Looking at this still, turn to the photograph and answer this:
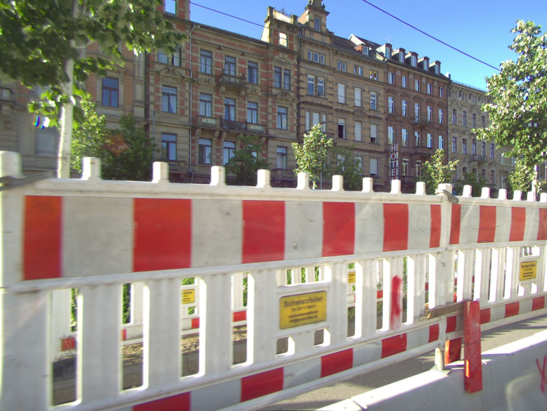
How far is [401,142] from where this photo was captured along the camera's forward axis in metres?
41.1

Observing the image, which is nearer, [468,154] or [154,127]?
[154,127]

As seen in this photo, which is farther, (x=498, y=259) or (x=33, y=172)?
(x=33, y=172)

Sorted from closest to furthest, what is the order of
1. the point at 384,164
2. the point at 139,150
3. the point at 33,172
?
the point at 139,150 < the point at 33,172 < the point at 384,164

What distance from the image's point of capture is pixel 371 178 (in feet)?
124

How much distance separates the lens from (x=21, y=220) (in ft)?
80.6

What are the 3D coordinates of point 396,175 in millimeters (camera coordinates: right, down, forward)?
(14063, -3269, 37750)

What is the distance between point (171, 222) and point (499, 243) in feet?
92.6

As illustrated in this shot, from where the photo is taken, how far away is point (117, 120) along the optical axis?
75.0ft

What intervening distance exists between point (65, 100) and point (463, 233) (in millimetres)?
3937

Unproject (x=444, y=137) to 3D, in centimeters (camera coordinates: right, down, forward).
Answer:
(2333, -886, 4460)

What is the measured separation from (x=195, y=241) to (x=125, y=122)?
13.4 meters

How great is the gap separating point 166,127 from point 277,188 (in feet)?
36.4

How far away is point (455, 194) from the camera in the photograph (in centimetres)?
4104

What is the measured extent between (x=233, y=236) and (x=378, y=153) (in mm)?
29528

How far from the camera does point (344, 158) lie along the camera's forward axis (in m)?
31.2

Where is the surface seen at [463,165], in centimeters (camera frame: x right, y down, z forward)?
(2739, -552, 4682)

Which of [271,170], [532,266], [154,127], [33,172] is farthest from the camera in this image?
[271,170]

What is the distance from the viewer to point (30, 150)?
966 inches

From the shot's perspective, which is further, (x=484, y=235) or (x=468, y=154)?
(x=468, y=154)

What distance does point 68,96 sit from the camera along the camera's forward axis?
3576 mm

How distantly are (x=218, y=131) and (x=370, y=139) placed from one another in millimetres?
19037

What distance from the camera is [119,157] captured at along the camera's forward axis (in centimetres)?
2152
